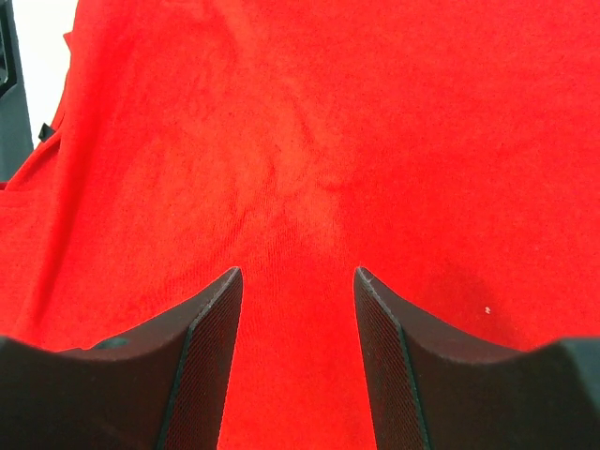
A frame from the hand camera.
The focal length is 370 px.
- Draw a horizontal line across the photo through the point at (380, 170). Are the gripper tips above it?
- No.
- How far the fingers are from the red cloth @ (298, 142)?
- 13.5 cm.
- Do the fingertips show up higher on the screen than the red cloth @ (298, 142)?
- No.
